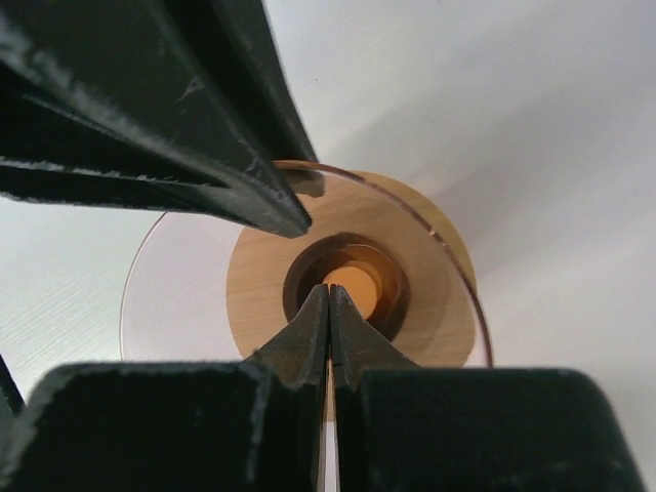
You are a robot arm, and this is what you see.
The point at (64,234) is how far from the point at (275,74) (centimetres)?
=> about 37 centimetres
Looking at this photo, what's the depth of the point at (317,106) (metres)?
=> about 0.33 metres
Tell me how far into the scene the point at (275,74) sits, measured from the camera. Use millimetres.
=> about 96 millimetres
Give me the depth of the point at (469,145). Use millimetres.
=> about 308 millimetres
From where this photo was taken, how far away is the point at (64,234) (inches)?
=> about 15 inches
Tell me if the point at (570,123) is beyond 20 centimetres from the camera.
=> yes
